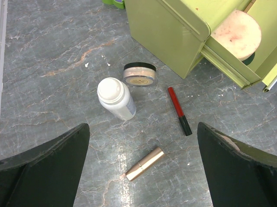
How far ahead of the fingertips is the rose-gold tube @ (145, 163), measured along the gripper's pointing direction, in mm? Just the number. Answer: 50
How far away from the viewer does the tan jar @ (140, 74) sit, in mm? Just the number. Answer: 327
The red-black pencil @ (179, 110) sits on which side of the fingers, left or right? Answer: right
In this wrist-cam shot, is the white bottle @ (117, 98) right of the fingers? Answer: nope
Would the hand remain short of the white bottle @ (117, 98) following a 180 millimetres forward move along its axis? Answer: nope
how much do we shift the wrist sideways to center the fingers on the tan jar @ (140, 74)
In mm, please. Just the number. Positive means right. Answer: -5
